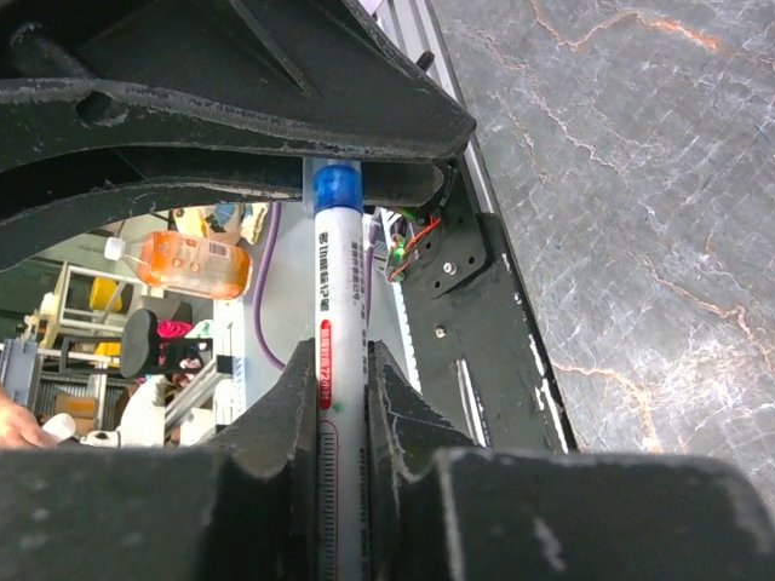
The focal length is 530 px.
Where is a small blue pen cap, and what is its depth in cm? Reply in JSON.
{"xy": [338, 178], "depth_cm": 12.4}
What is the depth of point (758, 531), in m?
0.031
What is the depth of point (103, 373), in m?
3.538
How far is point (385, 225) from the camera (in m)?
0.532
